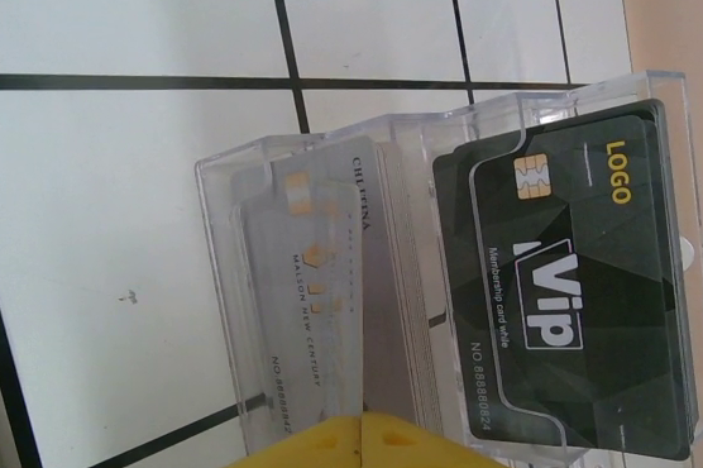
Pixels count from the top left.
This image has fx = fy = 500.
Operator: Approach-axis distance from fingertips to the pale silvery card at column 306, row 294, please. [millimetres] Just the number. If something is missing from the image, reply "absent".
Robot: 35
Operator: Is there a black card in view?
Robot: yep
